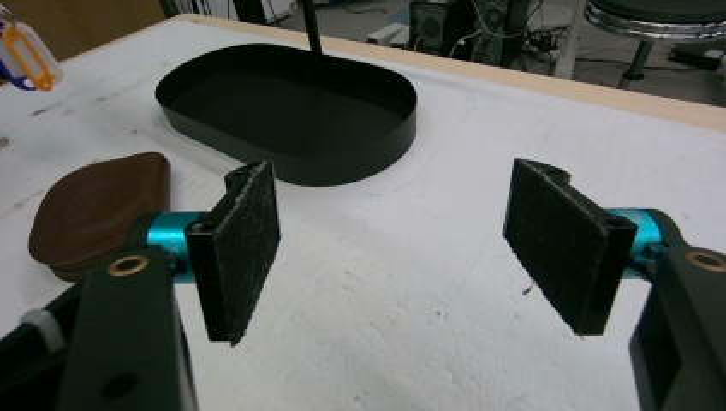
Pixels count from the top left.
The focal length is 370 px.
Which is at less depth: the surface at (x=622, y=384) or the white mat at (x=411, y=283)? the surface at (x=622, y=384)
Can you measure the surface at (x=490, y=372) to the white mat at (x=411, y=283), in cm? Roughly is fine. 6 cm
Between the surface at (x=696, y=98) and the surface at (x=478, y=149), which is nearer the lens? the surface at (x=478, y=149)
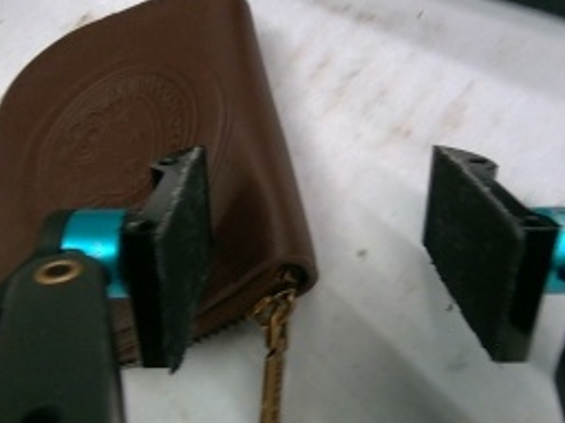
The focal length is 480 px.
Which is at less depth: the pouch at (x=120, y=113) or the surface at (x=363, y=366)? the surface at (x=363, y=366)
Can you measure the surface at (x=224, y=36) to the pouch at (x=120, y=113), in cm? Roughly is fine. 4 cm
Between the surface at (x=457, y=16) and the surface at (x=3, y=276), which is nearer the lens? the surface at (x=3, y=276)
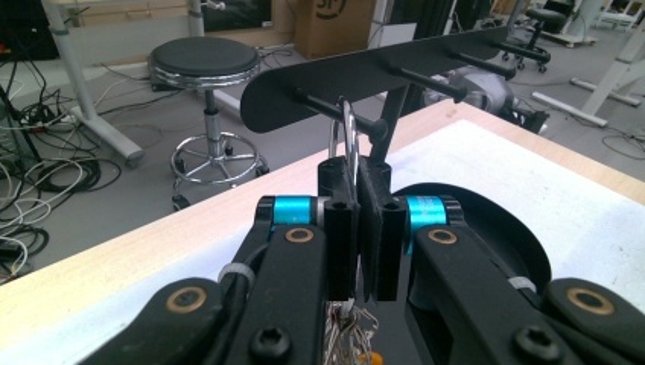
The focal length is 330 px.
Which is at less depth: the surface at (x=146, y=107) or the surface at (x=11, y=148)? the surface at (x=11, y=148)
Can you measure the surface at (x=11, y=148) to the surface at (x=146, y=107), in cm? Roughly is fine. 63 cm
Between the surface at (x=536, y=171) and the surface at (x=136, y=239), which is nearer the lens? the surface at (x=136, y=239)
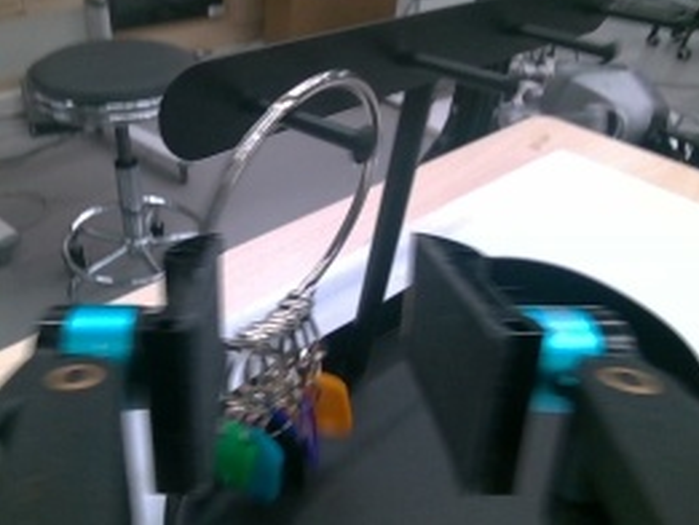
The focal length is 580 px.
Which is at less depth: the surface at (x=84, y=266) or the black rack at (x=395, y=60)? the black rack at (x=395, y=60)
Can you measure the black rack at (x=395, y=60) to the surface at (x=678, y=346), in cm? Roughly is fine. 25 cm
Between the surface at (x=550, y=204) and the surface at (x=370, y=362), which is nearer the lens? the surface at (x=370, y=362)
